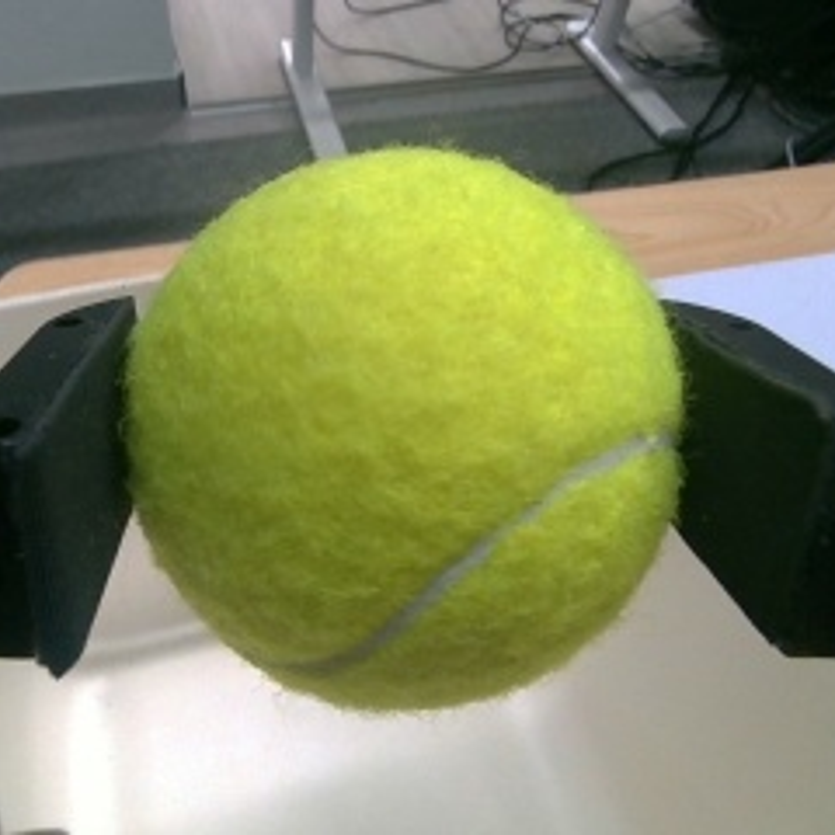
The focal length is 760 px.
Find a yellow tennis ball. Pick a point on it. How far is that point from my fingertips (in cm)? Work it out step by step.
Where the fingertips would meet: at (376, 384), depth ≈ 10.8 cm
Yellow tennis ball: at (401, 422), depth ≈ 7.5 cm
Ahead = object depth - fingertip depth = 7.5 - 10.8 = -3.3 cm
Right of the fingertips ≈ 0.1 cm
Down from the fingertips ≈ 0.5 cm
Straight-line distance = √(ahead² + right² + down²) = √((-3.3)² + 0.1² + 0.5²) = 3.3 cm
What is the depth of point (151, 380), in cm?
9.2
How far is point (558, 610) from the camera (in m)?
0.082
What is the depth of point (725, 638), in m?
0.182
